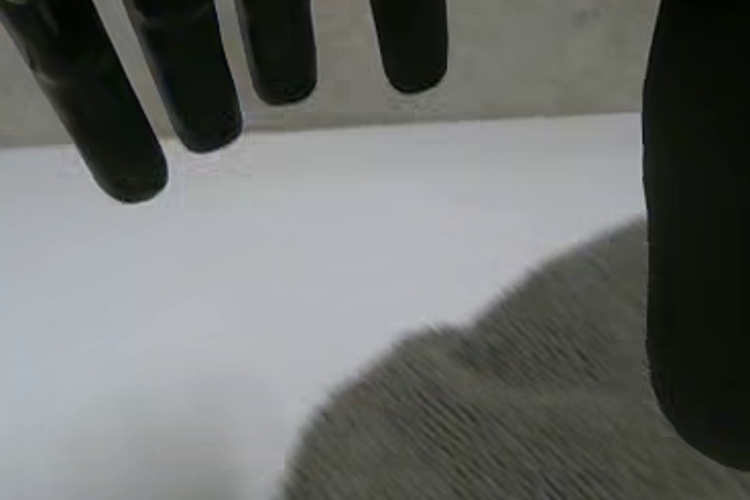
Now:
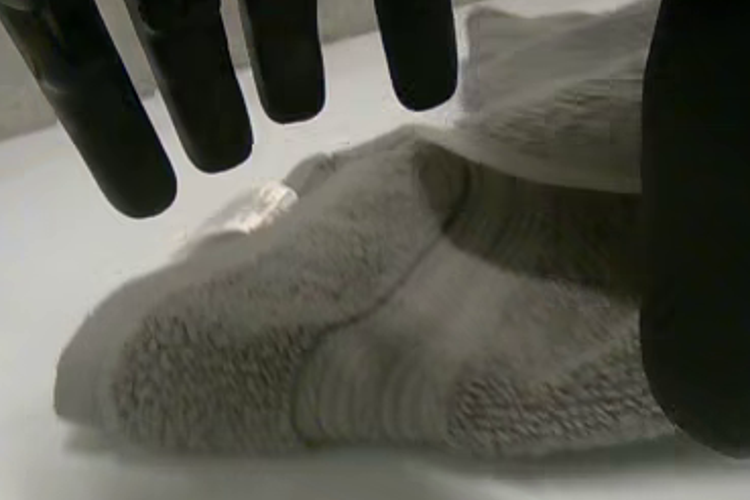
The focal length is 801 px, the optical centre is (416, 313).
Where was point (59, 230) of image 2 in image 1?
[17, 265]
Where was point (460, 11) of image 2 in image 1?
[470, 127]
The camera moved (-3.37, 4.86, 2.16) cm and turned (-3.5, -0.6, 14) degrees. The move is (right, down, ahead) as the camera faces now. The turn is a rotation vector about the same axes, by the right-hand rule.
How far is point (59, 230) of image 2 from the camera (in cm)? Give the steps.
In image 1: (17, 265)
Lens distortion: small
Corrected for the turn = (17, 265) rotated by (3.5, 0.6, -14) degrees = (21, 313)
Shift in y = 313 - 230 = 83 px
Pixels from centre = 313 - 313 = 0 px
Depth = (focal length * move down - pixels from centre * move ahead) / shift = (801 * 4.86 - 0 * 2.16) / 83 = (3892.86 - 0) / 83 = 3892.86 / 83 = 46.9 cm
